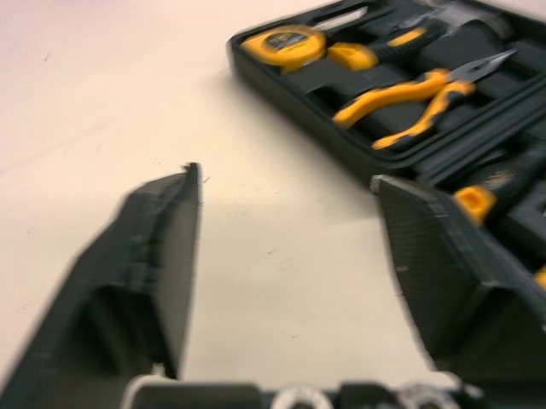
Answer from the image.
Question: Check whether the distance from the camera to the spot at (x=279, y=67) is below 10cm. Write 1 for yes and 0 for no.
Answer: 0

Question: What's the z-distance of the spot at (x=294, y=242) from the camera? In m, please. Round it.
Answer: 0.18m

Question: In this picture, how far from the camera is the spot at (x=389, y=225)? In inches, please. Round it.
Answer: 4in

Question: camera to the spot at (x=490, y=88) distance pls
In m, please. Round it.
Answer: 0.22m

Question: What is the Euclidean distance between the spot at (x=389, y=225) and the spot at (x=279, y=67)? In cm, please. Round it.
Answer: 20cm

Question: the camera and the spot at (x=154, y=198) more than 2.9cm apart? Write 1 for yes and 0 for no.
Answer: 1

